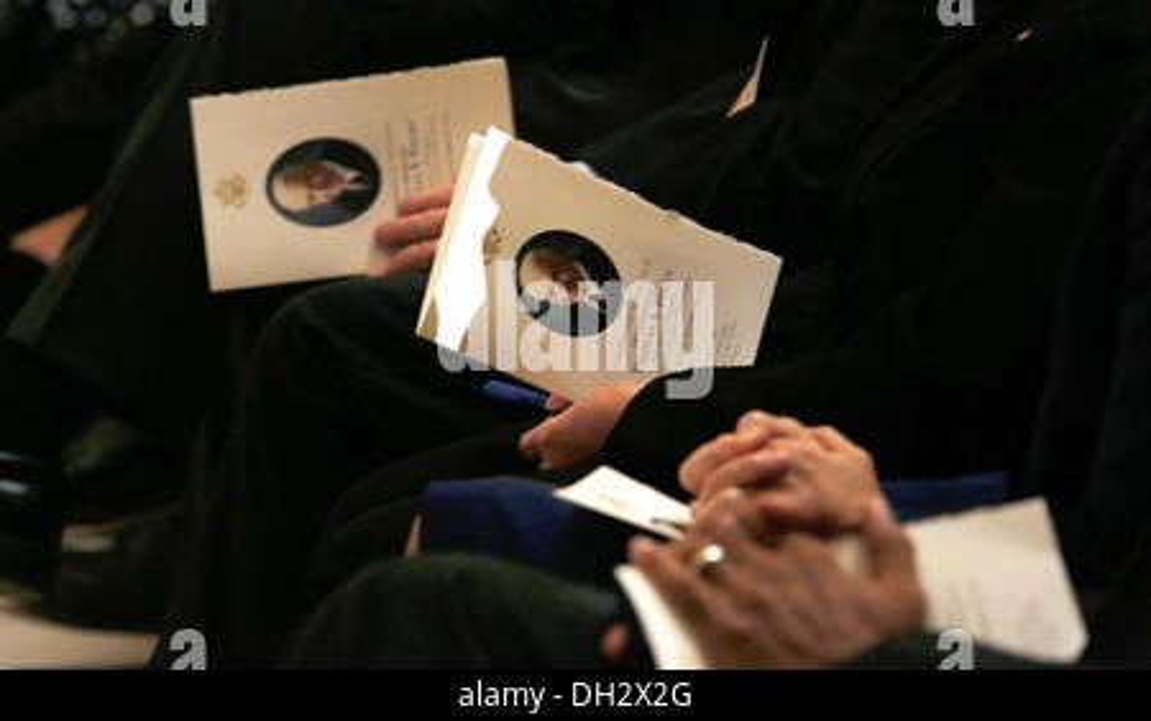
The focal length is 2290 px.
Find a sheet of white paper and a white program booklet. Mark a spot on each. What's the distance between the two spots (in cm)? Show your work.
Sheet of white paper: pixel (599, 262), depth ≈ 137.1 cm
White program booklet: pixel (950, 556), depth ≈ 112.7 cm
Gap across the image ≈ 23.0 cm
Depth gap = 137.1 − 112.7 = 24.4 cm
Total distance = √(gap across the image² + depth gap²) = √(23.0² + 24.4²) = 33.5 cm
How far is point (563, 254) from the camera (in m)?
1.36
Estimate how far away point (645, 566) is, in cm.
112.4
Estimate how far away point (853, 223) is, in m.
1.40
